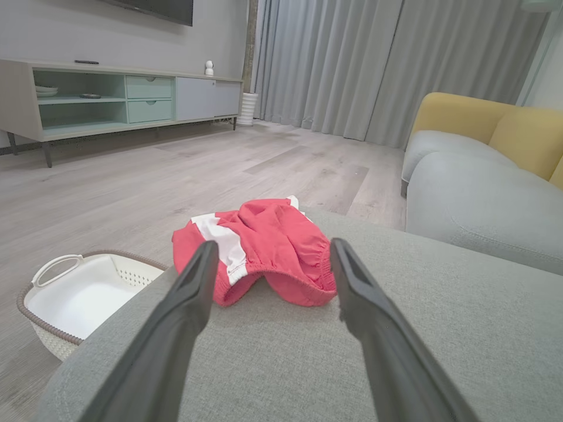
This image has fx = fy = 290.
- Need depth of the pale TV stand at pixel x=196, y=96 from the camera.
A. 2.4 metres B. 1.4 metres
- A
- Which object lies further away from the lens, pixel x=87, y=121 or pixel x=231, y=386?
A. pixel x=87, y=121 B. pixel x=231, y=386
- A
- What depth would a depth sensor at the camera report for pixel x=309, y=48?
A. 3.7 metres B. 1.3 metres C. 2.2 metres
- A
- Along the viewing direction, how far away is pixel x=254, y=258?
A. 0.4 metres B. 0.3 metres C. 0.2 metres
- B
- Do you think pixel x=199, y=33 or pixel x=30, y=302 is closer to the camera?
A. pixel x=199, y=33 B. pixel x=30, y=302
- B
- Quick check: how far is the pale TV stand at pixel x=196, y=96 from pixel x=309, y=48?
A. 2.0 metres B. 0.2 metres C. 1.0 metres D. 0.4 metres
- A
